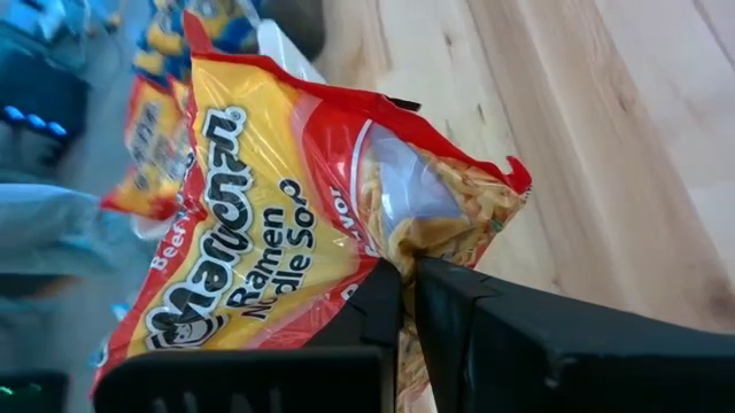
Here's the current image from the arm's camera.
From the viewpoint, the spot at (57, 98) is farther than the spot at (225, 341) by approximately 2339 mm.
